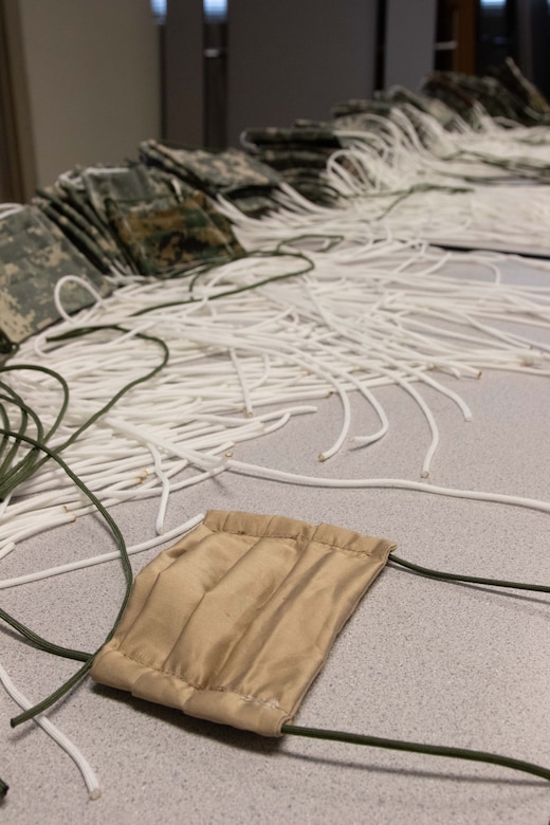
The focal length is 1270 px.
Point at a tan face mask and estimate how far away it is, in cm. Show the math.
Location: (239, 617)
Edge pixels: (108, 684), (387, 541)
Size in the image = √((387 − 108)² + (684 − 541)²) = 314 px
True size ≈ 17.5 cm
Distance from the camera = focal length × true size ÷ size in the image = 1270 × 17.5 ÷ 314 = 70.8 cm
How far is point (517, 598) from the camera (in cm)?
74.0
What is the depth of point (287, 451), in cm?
89.3
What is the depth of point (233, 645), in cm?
69.1
